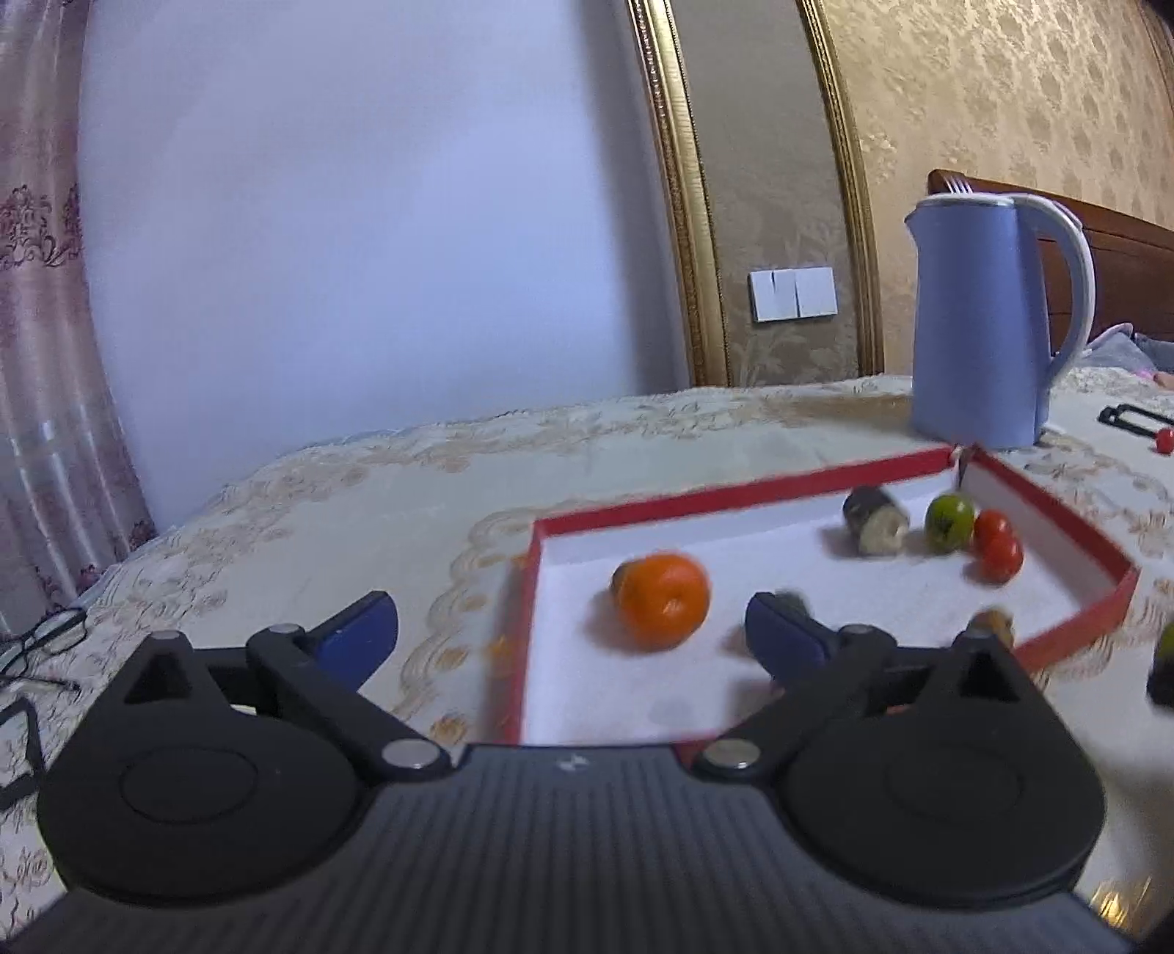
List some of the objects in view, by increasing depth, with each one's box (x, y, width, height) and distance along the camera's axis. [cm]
1. red cherry tomato: [980, 531, 44, 54], 23.3 cm
2. orange tangerine: [611, 553, 99, 98], 24.8 cm
3. white red shallow box: [502, 448, 636, 297], 25.2 cm
4. red cherry tomato: [974, 509, 39, 45], 25.5 cm
5. green round fruit: [925, 492, 51, 61], 26.7 cm
6. blue electric kettle: [905, 193, 190, 257], 38.2 cm
7. white wall switch: [749, 271, 29, 51], 90.2 cm
8. white wall switch: [771, 269, 29, 51], 90.4 cm
9. white wall switch: [793, 267, 45, 51], 91.1 cm

